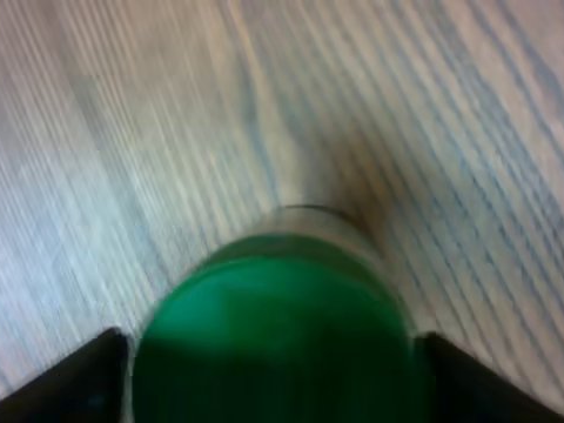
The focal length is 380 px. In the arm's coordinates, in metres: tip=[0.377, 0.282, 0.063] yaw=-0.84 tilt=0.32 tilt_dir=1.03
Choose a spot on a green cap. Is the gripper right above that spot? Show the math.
Green cap: pixel (276, 335)
Where the gripper would land: (281, 349)
Gap right in the picture ≈ 0.001 m
Gap up in the picture ≈ 0.014 m
Picture right, in the arm's axes = (cos(yaw), sin(yaw)) = (cos(-0.84), sin(-0.84)) = (0.667, -0.745)
Picture up, in the arm's axes = (-sin(yaw), cos(yaw)) = (0.745, 0.667)
Move = gap right × picture right + gap up × picture up = 0.001 × (0.667, -0.745) + 0.014 × (0.745, 0.667) = (0.011, 0.009) m
New position = tip + move = (0.377, 0.282) + (0.011, 0.009) = (0.388, 0.291) m
Length of the move = √(0.011² + 0.009²) = 0.014 m
Lined up (within 0.02 m)? 0.014 < 0.02, so yes
